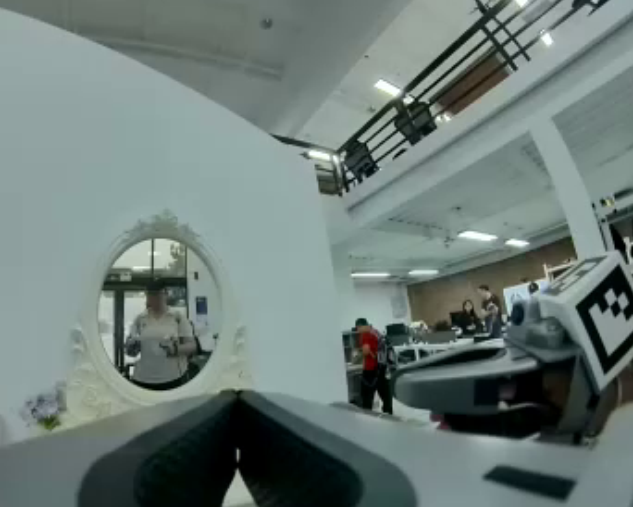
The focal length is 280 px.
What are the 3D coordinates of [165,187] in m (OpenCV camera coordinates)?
(-0.600, -0.275, 1.002)

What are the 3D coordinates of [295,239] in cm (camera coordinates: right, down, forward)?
(-10.0, -6.7, 135.2)

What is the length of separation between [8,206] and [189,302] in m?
0.802

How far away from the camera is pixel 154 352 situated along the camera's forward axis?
2.750 feet

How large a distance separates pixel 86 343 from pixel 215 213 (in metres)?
0.713

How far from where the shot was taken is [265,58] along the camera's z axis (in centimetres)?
404.9

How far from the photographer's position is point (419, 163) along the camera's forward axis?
310.8 cm

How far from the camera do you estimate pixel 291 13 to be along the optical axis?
3393mm

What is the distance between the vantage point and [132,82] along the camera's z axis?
40.97 inches

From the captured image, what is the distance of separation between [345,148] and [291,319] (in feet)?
12.430

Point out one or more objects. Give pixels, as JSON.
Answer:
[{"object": "oval mirror", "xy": [158, 311]}]

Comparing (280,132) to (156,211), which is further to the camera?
(280,132)

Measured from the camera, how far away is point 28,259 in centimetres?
62.4

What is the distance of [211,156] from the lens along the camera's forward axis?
1184 mm

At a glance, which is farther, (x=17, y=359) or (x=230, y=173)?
(x=230, y=173)

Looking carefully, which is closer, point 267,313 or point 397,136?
point 267,313

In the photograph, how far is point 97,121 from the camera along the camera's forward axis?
88.5cm

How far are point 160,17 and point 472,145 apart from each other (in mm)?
4322
